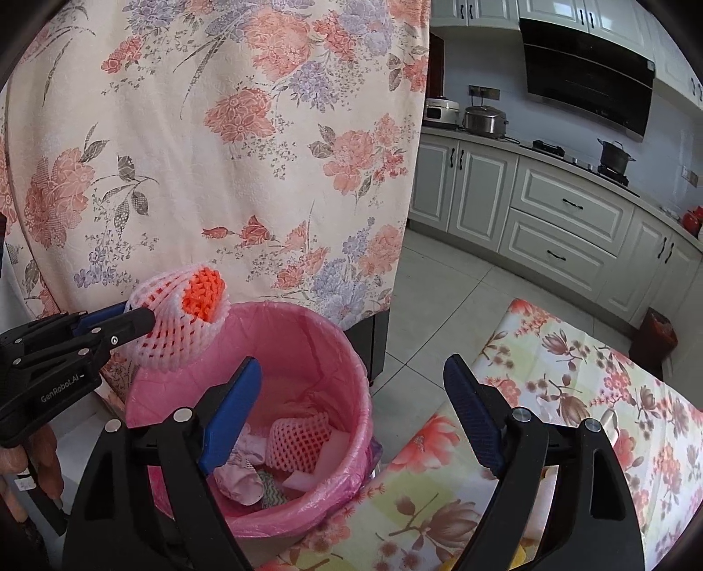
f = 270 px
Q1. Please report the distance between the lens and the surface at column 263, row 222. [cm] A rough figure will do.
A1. Approximately 34 cm

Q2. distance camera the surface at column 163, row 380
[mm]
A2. Approximately 235 mm

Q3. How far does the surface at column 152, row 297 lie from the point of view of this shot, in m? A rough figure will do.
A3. Approximately 0.15 m

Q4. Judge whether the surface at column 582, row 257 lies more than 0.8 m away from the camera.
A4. Yep

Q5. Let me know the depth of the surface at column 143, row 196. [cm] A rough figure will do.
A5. Approximately 22 cm

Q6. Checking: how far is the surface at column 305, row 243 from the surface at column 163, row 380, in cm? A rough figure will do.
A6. Approximately 28 cm

